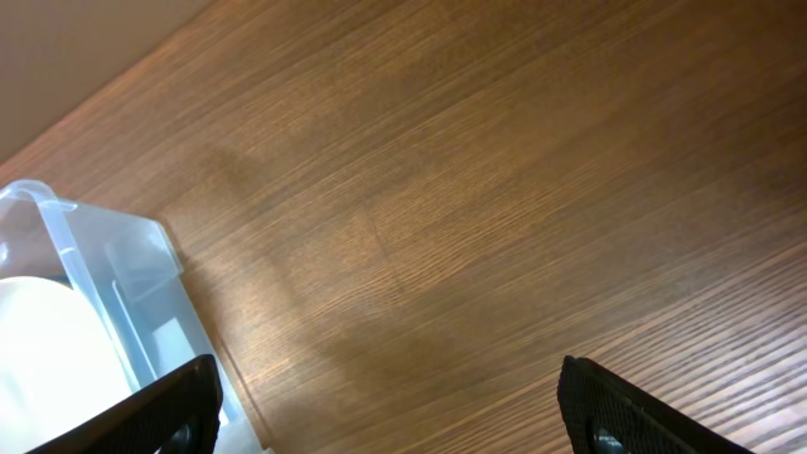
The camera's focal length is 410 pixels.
What forward advance puts the fingertips level with the container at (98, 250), in metres? Reply in plain English.
=> Approximately 0.223 m.
The container is on the left or the right of the end effector? Reply in plain English.
=> Confirmed: left.
